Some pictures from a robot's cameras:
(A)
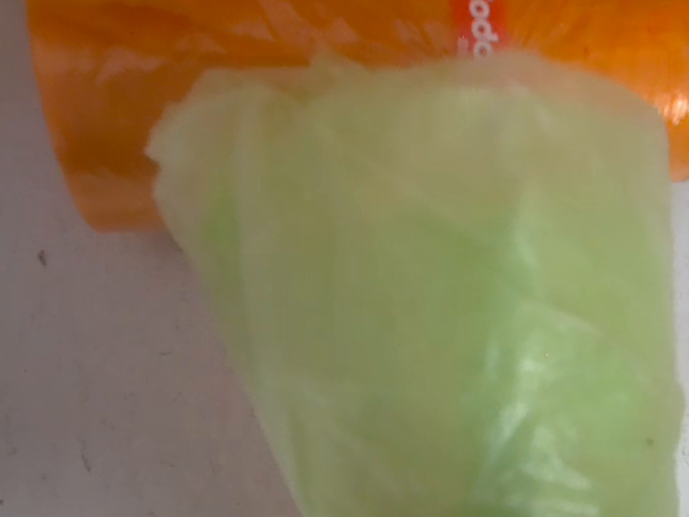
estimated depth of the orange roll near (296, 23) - 112 mm
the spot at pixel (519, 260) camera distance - 59 mm
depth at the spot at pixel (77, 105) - 111 mm
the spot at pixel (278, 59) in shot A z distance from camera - 112 mm
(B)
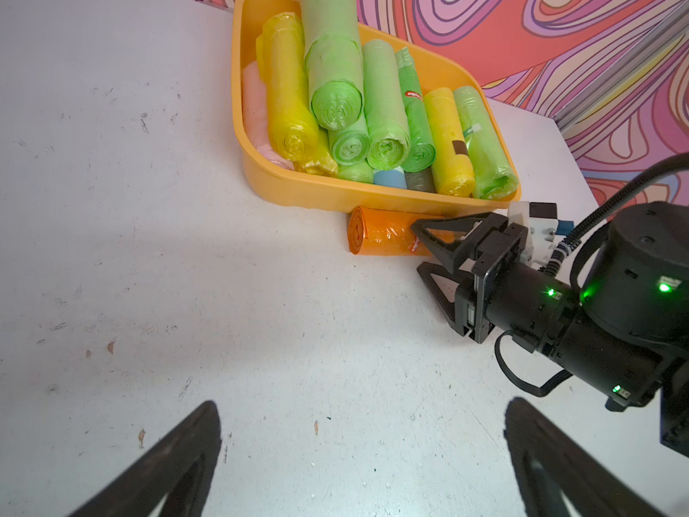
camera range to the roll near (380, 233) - 290 mm
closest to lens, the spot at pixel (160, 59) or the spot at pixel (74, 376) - the spot at pixel (74, 376)
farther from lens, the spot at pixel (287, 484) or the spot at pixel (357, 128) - the spot at pixel (357, 128)
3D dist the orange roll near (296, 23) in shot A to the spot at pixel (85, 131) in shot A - 35 mm
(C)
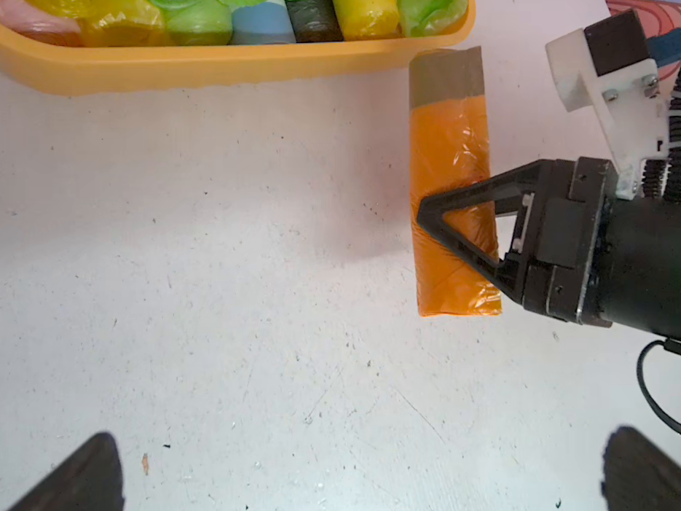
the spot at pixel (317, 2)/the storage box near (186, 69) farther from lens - the spot at pixel (317, 2)
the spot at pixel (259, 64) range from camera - 283 mm
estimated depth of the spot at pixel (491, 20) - 496 mm
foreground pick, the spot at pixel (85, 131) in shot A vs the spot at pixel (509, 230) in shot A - the spot at pixel (509, 230) in shot A
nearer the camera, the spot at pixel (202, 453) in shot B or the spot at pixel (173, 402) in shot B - the spot at pixel (202, 453) in shot B
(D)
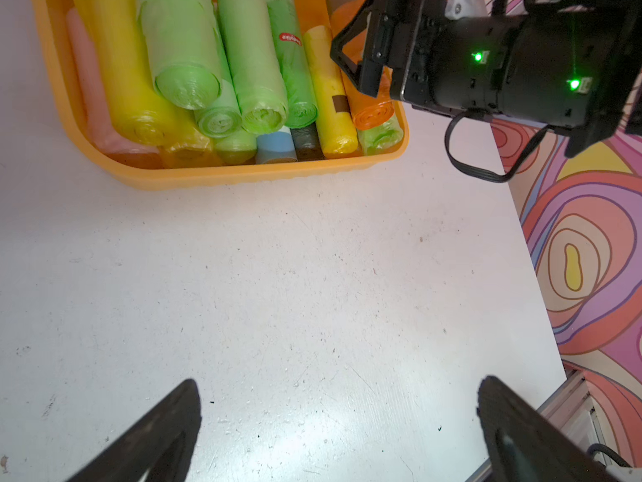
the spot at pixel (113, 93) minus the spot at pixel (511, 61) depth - 34 mm
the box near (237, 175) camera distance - 254 mm
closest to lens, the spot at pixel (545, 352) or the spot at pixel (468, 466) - the spot at pixel (468, 466)
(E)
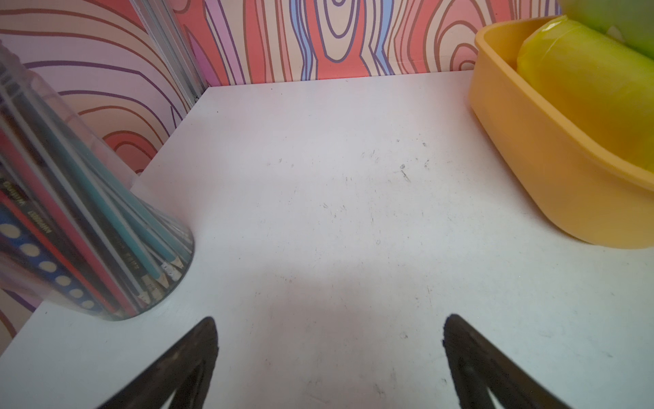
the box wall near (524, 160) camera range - 189 mm
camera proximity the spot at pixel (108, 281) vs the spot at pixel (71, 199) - the spot at pixel (71, 199)
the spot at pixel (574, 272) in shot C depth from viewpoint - 210 mm
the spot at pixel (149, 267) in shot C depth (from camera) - 296 mm
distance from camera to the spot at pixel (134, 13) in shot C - 263 mm
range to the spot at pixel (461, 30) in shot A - 115 mm
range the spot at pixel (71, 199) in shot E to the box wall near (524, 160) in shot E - 301 mm
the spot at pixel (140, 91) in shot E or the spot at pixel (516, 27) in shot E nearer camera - the spot at pixel (516, 27) in shot E
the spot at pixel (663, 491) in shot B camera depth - 350 mm
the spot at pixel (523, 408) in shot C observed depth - 408 mm
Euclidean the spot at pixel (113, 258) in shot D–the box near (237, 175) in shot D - 129 mm
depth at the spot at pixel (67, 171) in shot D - 258 mm
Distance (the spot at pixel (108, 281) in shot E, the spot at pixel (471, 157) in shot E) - 309 mm
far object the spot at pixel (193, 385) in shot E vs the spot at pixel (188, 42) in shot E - the spot at pixel (188, 42) in shot E
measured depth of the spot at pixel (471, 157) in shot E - 235 mm
